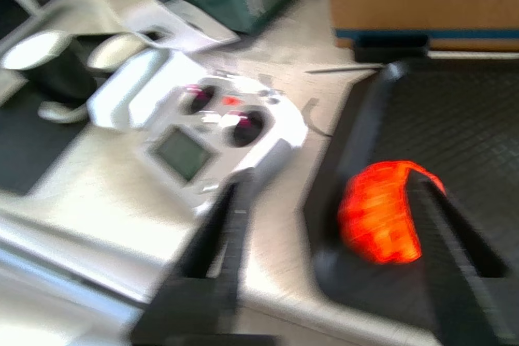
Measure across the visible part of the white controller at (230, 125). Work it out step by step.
Actual span ≈ 15.8 cm
Edge pixels: (169, 189), (268, 87)
Span in the image = √((268 − 169)² + (189 − 87)²) = 142 px
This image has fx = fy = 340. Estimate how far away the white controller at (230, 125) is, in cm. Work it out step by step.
Depth = focal length × actual span ÷ span in the image = 340 × 15.8 ÷ 142 = 37.8 cm
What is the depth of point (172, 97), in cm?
44.0
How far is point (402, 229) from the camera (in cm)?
26.5
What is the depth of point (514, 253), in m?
0.27
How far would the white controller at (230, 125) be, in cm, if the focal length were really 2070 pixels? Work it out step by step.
Depth = focal length × actual span ÷ span in the image = 2070 × 15.8 ÷ 142 = 230.3 cm
